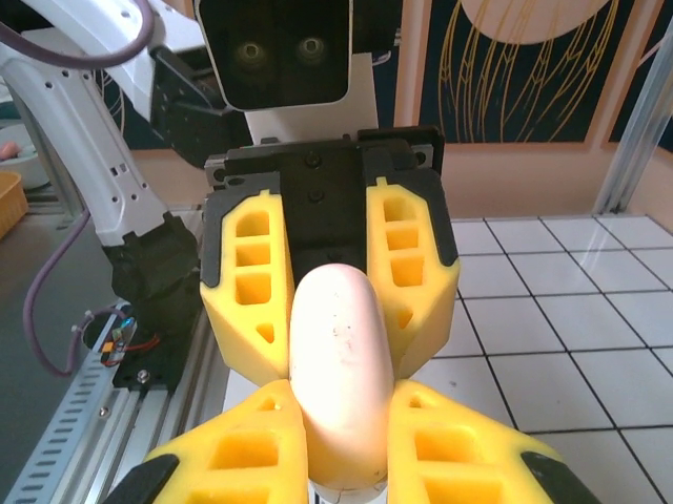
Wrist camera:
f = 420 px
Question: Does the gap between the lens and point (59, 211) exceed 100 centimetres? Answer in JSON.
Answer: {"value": false}

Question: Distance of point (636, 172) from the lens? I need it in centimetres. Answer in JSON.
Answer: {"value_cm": 75.6}

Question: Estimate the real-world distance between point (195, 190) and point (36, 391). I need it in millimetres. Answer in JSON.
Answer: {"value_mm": 421}

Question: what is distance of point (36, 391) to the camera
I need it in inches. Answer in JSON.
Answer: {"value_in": 17.8}

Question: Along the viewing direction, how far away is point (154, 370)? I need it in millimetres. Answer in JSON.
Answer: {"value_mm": 462}

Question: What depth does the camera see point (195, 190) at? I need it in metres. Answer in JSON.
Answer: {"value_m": 0.768}

